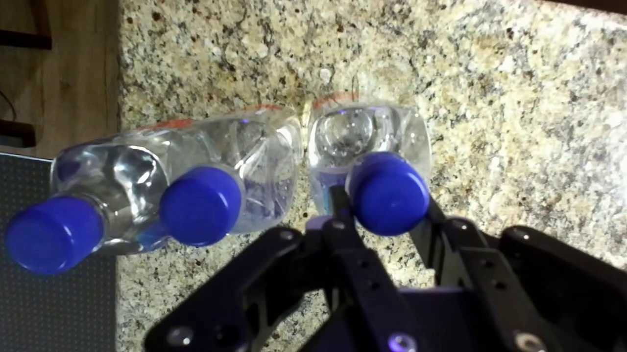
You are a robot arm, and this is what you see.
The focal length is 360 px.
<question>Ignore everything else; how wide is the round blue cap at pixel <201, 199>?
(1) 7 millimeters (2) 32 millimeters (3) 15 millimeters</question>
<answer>2</answer>
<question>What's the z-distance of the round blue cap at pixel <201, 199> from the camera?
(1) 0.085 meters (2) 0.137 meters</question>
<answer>2</answer>
